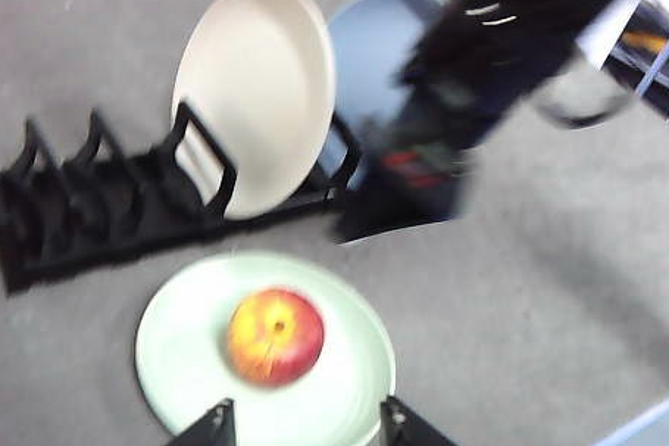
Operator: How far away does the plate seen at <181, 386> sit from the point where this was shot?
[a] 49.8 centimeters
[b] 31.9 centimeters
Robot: a
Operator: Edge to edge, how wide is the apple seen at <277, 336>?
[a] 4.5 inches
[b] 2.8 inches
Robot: b
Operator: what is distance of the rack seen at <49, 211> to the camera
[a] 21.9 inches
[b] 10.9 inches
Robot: a
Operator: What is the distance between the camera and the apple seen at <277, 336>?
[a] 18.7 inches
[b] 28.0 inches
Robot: a
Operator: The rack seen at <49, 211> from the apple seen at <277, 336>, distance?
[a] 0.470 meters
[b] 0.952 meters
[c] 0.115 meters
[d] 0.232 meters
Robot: d
